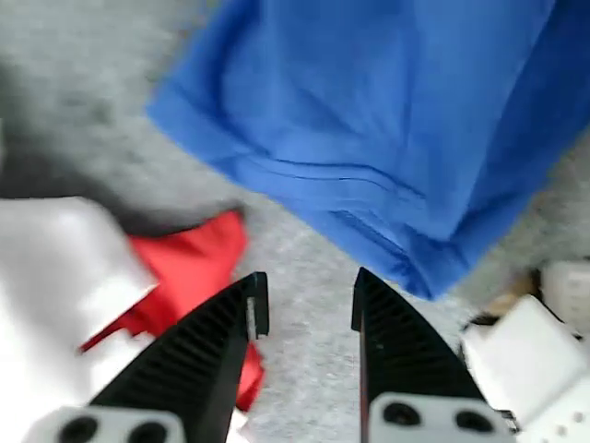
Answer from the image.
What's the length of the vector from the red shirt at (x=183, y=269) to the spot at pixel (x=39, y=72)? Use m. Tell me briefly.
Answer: From the red shirt at (x=183, y=269) to the spot at pixel (x=39, y=72) it is 0.101 m.
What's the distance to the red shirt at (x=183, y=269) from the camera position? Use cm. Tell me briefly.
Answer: The red shirt at (x=183, y=269) lies at roughly 19.6 cm from the camera.
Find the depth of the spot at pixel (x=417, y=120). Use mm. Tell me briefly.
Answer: The estimated depth of the spot at pixel (x=417, y=120) from the camera is 187 mm.
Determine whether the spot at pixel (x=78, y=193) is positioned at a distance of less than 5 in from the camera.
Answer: No
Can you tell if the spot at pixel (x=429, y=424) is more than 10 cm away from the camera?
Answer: No
